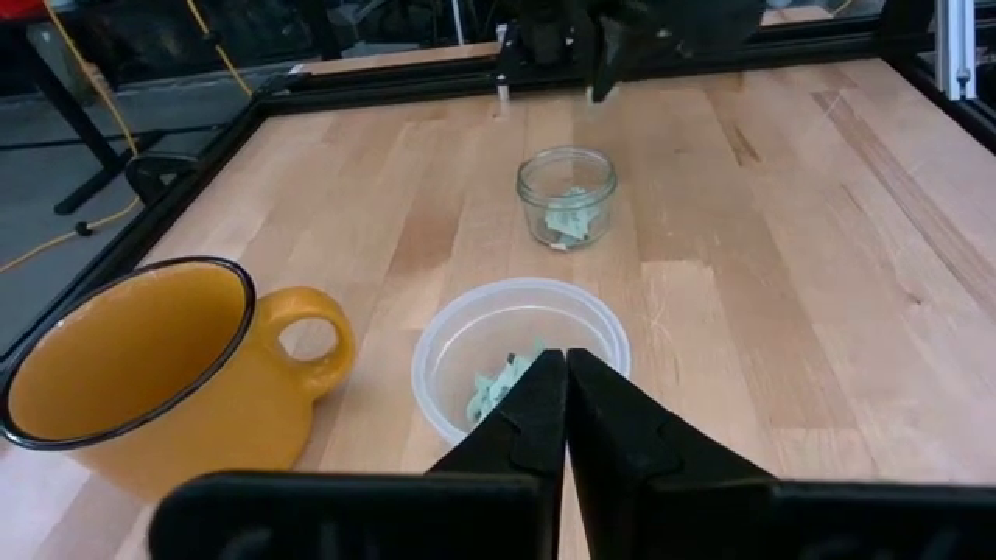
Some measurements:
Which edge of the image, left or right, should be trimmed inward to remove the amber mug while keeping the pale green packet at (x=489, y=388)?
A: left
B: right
A

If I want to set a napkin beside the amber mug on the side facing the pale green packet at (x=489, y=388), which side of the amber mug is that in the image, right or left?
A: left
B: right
B

